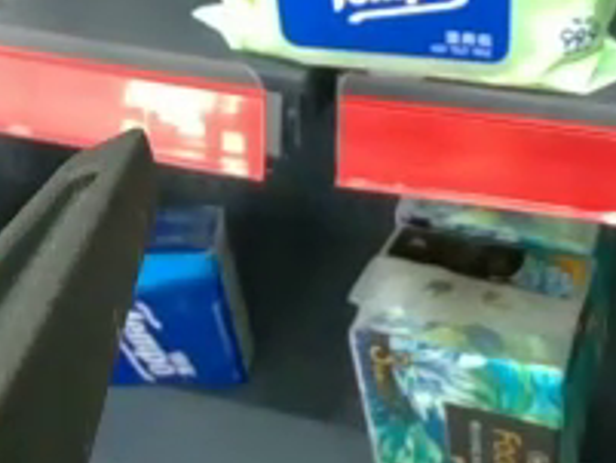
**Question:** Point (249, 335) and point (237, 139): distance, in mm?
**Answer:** I'd say 419 mm.

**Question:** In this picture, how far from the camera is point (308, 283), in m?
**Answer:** It's 0.909 m away.

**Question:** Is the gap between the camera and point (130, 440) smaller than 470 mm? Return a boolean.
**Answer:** False

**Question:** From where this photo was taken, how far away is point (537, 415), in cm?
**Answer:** I'd say 59.3 cm.

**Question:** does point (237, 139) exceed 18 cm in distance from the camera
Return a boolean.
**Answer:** True

